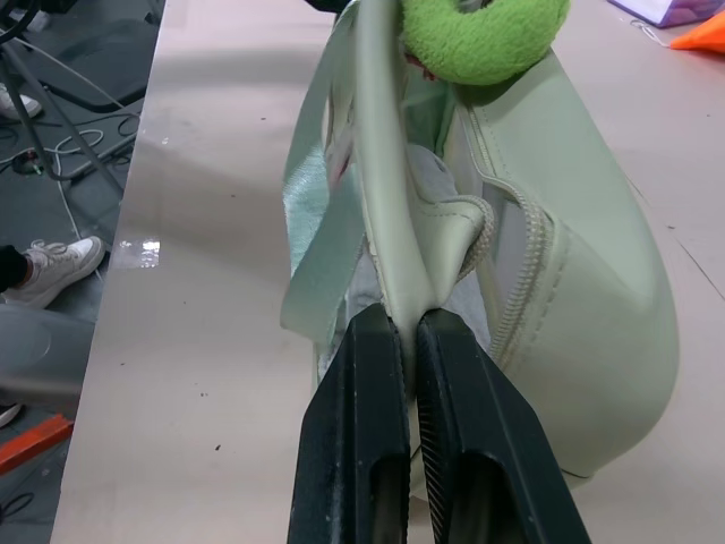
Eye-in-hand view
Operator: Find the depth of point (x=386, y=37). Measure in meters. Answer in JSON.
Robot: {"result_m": 0.130}
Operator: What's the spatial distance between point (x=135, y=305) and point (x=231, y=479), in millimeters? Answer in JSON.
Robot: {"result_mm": 118}
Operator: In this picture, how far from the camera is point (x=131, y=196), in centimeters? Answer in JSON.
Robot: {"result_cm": 31.3}
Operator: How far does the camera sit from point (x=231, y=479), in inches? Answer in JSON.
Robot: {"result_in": 8.2}
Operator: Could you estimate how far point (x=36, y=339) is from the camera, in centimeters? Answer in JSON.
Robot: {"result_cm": 39.1}
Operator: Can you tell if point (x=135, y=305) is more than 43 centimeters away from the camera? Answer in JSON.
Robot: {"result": false}
